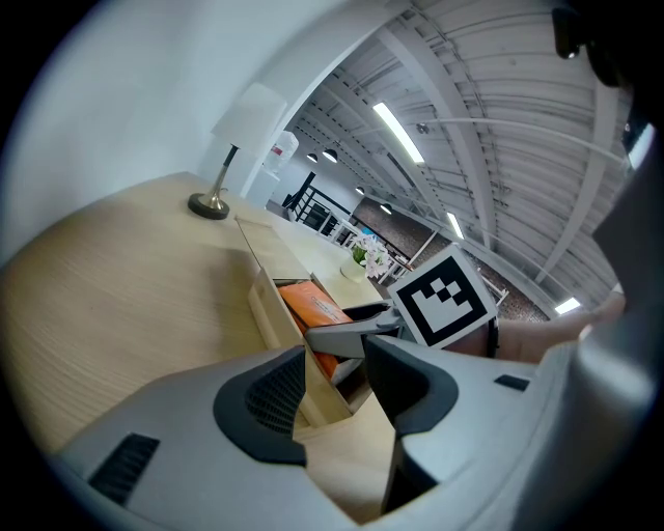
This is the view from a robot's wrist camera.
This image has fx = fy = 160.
Q1. is point (473, 224) behind point (379, 323) depth-wise
Yes or no?
A1. yes

Q2. What distance is there between point (354, 303) and point (288, 314)?
A2. 0.349 metres

Q3. Which one's nearer, point (276, 306) or point (354, 303)?
A3. point (276, 306)

